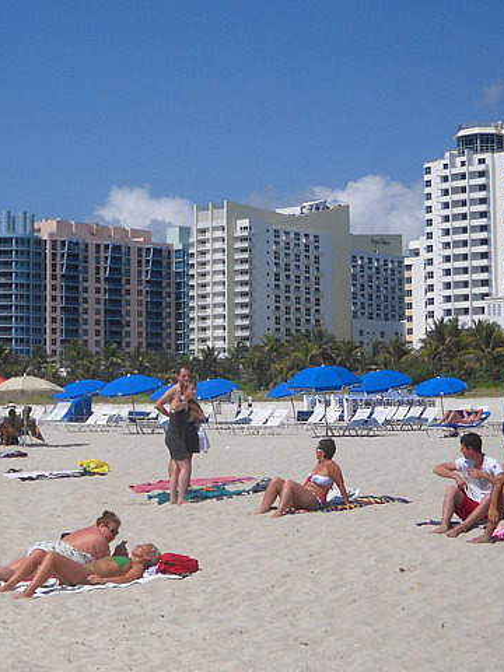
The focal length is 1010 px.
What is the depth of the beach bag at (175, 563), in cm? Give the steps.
Edges: (158, 562), (200, 568)
Actual size ≈ 31.3 cm
Size in pixels = √((200 - 158)² + (568 - 562)²) = 42 px
Depth = focal length · actual size / size in pixels = 1010 · 31.3 / 42 = 752.7 cm
